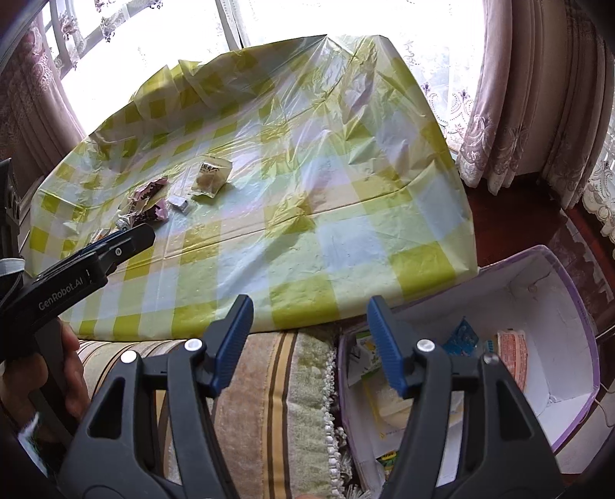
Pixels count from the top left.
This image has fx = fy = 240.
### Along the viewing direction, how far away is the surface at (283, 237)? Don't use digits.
Ten inches

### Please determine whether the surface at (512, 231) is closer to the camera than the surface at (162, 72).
No

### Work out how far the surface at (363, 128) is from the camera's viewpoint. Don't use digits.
Twelve inches

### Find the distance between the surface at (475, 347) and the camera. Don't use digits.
Nine inches

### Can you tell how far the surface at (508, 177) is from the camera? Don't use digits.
Thirty-two inches

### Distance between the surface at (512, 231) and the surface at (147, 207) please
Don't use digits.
Fifty-six inches

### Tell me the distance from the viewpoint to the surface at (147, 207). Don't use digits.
Fourteen inches

